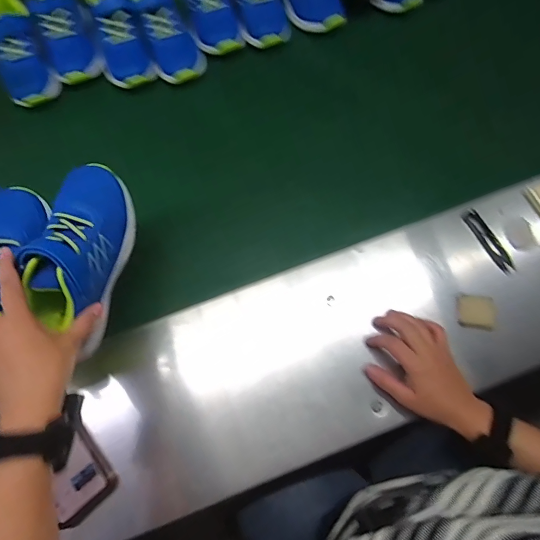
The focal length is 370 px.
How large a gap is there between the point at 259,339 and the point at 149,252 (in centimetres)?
24.0

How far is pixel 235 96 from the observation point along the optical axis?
0.622 metres

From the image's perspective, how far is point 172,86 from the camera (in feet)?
2.201

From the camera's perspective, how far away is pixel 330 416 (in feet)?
1.554

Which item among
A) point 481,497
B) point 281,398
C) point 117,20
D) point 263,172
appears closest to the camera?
point 481,497

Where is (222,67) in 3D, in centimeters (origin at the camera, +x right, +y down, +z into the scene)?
(-8.6, -36.6, 66.8)

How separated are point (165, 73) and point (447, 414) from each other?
70.5 cm

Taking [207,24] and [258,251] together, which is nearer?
[258,251]

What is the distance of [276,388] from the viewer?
48.7 centimetres

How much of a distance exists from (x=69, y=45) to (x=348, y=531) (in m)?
0.869

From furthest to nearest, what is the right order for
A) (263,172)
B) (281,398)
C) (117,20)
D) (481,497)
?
(117,20)
(263,172)
(281,398)
(481,497)

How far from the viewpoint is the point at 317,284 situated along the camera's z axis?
20.60 inches

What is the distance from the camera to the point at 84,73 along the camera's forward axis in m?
0.673

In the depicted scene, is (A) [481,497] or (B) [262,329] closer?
(A) [481,497]

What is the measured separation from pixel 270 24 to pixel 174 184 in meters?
0.371

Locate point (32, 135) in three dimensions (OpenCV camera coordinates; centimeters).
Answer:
(-45.6, -25.8, 71.3)

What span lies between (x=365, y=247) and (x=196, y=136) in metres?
0.325

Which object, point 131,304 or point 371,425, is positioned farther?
point 131,304

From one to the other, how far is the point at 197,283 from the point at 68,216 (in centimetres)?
25.4

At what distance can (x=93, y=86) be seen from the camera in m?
0.694

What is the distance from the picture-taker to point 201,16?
0.684 metres

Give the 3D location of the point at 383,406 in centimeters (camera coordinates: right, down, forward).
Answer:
(14.4, 17.3, 47.0)

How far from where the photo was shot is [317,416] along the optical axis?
47.5cm
